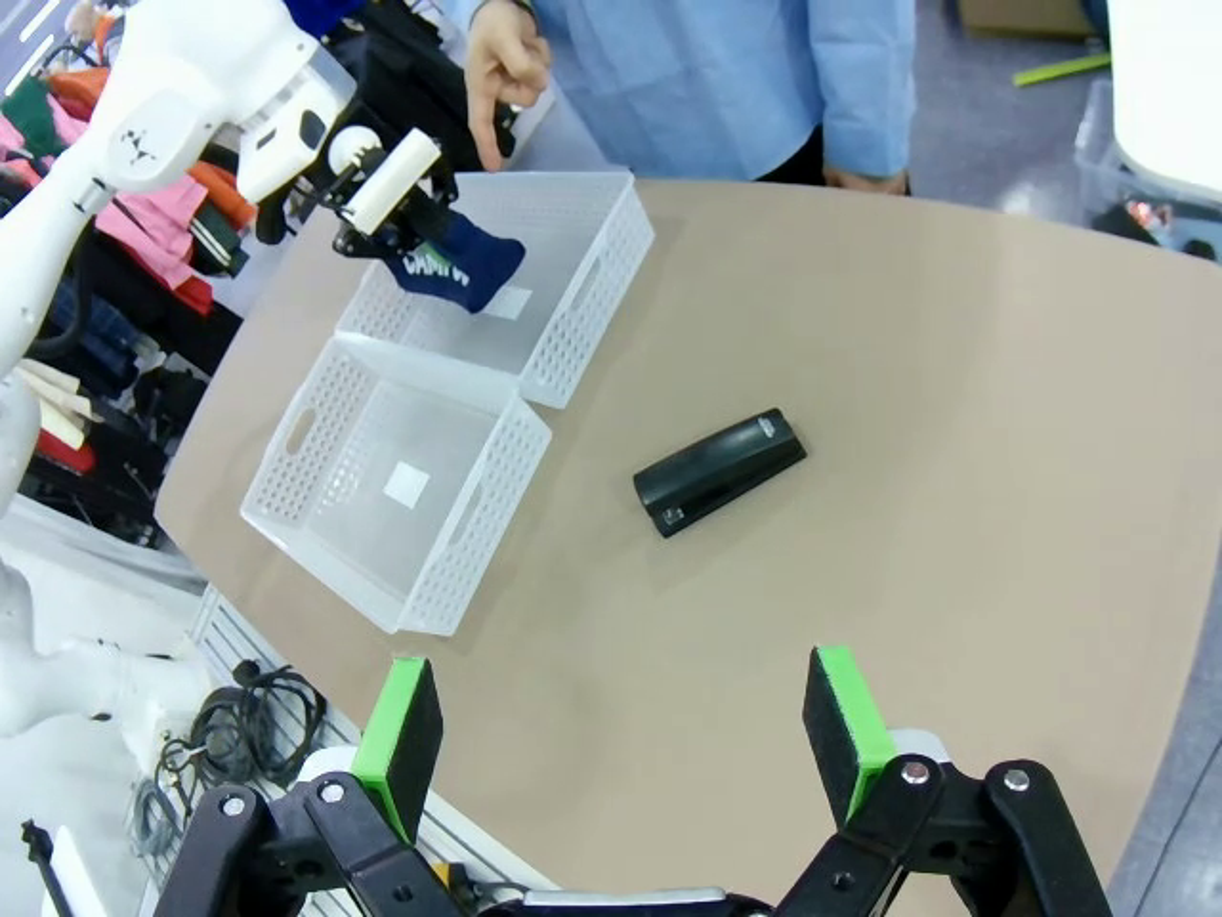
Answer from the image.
Q1. What would a ruler say the small black desk stapler @ (720,472) is, lengthwise? In cm, please. Round it.
A1. Roughly 11 centimetres.

Q2. At what distance from the camera does the small black desk stapler @ (720,472) appear? In cm, please. Round it.
A2. That's 46 centimetres.

